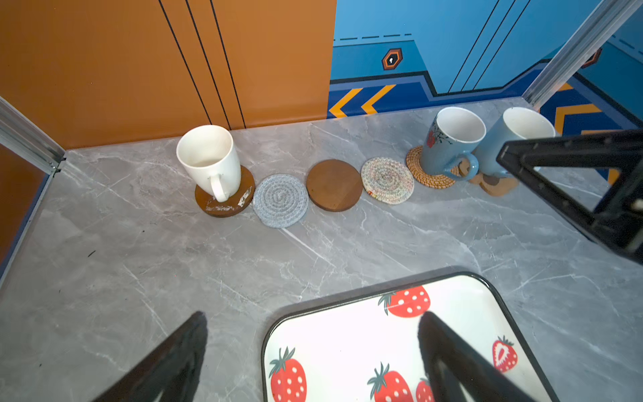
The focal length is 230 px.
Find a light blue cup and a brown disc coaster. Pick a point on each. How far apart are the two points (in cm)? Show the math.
Light blue cup: pixel (458, 130), depth ≈ 42.2 cm
Brown disc coaster: pixel (333, 182), depth ≈ 43.8 cm
Difference across the image ≈ 25.1 cm
Depth difference = 43.8 - 42.2 = 1.6 cm
Distance = √(difference across the image² + depth difference²) = √(25.1² + 1.6²) = 25.2 cm
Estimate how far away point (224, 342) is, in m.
0.313
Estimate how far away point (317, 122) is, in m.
0.541
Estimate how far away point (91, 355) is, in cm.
30.2
